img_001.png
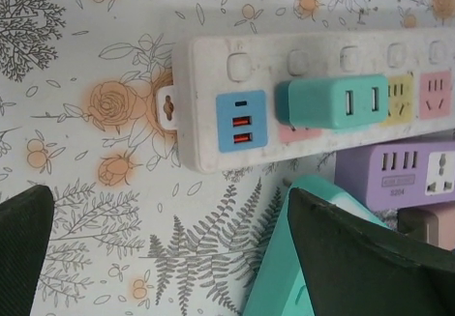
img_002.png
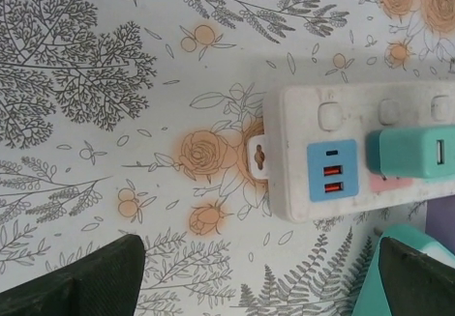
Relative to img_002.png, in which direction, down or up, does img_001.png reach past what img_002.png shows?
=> down
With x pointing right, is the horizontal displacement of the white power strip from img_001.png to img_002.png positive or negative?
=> positive
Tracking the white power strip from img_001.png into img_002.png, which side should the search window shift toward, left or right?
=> right
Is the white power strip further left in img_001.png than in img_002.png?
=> yes
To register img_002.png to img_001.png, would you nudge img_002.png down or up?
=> up
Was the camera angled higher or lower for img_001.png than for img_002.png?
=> lower
